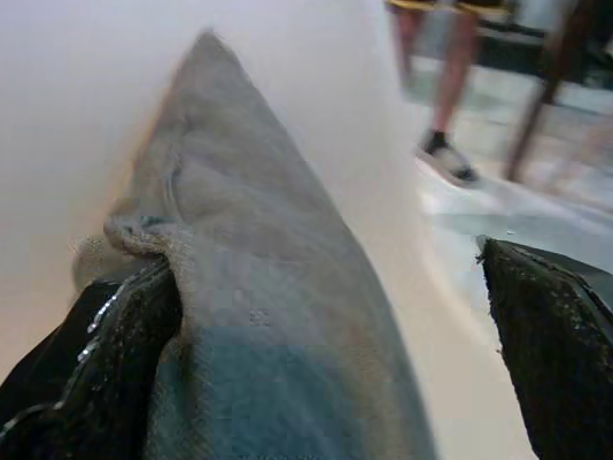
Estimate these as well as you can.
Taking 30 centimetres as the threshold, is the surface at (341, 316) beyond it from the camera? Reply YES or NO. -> NO
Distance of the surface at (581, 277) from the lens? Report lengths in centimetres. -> ~7.7 centimetres
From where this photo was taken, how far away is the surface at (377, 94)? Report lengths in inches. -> ~14.9 inches
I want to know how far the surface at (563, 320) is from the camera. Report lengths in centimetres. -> ~7.6 centimetres
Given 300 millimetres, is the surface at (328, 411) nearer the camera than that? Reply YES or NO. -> YES
